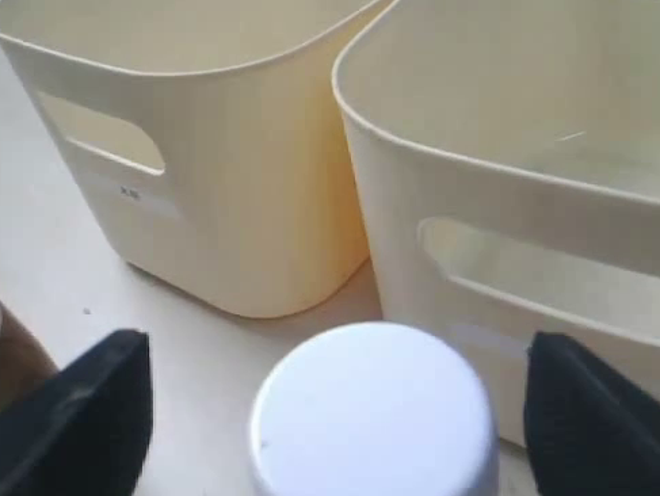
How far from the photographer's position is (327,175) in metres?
0.28

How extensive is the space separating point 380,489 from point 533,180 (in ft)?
0.30

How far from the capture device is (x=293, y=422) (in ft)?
0.35

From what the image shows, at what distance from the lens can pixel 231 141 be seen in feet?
0.81

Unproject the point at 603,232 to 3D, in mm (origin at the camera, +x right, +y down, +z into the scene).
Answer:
(67, -4, 162)

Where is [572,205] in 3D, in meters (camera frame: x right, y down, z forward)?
(0.059, -0.010, 0.161)

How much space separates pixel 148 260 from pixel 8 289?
9.0 cm

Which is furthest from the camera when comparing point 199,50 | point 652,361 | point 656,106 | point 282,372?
point 199,50

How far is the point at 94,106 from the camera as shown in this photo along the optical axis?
0.861ft

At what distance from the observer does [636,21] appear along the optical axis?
1.159ft

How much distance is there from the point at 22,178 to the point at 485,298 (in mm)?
370

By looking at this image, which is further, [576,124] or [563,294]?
[576,124]

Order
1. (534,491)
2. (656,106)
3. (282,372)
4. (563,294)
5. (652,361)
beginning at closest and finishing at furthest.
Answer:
(282,372) < (652,361) < (534,491) < (563,294) < (656,106)

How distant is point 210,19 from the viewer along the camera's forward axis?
1.372 feet

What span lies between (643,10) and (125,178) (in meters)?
0.28

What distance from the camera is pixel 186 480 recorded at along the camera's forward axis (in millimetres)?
276

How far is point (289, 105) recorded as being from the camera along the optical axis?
9.62 inches

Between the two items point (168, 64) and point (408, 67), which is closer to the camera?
point (408, 67)

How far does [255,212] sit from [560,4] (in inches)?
8.41

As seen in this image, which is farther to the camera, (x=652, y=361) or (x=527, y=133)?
(x=527, y=133)

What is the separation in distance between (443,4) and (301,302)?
0.499 ft

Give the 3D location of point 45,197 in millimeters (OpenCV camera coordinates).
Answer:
(-185, -34, 442)

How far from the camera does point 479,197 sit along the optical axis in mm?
176
